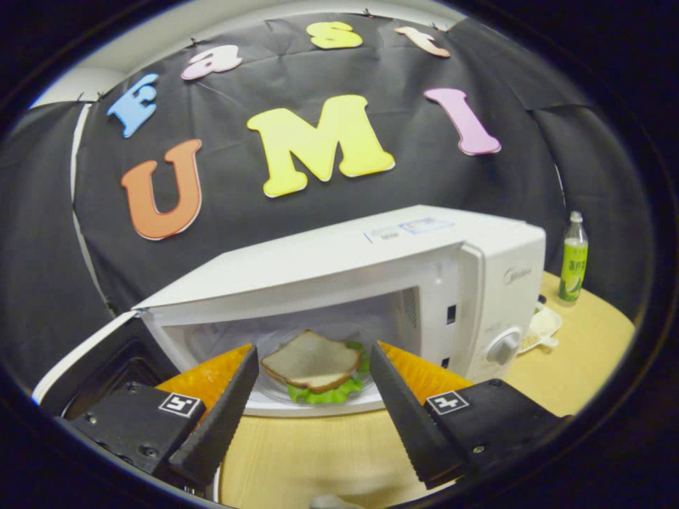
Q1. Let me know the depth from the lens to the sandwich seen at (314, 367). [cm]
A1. 28.7 centimeters

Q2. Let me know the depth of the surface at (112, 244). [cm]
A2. 46.7 centimeters

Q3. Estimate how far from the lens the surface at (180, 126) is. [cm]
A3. 43.5 centimeters

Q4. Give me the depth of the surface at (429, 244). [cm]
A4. 17.2 centimeters

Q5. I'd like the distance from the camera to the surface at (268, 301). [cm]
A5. 16.9 centimeters

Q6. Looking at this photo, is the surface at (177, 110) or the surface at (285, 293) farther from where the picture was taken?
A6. The surface at (177, 110)

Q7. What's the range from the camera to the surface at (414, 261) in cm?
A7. 16.0 centimeters

